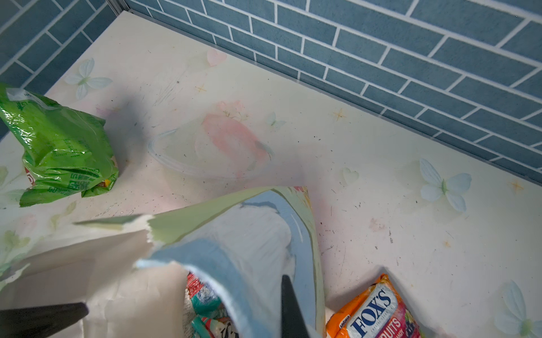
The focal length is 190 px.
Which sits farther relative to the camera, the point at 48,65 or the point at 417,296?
the point at 48,65

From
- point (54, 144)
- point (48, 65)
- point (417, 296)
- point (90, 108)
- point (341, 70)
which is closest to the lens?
point (54, 144)

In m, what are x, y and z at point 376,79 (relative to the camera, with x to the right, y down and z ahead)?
(0.209, -0.182, 0.387)

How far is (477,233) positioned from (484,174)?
120mm

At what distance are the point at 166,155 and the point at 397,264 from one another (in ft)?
1.649

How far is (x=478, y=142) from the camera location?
39.7 centimetres

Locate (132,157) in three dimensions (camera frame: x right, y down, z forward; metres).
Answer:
(-0.305, -0.036, 0.411)

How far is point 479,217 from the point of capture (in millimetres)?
375

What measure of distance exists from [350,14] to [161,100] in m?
0.423

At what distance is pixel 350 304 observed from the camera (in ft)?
1.024

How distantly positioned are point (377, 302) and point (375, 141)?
28.9cm

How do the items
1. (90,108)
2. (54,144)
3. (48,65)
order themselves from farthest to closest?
(48,65), (90,108), (54,144)

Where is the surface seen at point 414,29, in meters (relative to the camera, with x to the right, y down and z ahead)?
(0.214, -0.207, 0.288)

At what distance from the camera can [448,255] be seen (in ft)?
1.169

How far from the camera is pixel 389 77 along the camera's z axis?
37.0 centimetres

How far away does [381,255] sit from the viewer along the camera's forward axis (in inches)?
14.00

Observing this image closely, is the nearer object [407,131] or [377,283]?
[377,283]

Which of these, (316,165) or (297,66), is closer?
(316,165)

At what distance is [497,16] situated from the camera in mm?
237

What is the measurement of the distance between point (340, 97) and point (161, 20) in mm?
545

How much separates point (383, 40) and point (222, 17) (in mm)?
348

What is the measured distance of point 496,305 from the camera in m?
0.334

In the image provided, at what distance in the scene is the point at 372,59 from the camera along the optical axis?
0.355 metres
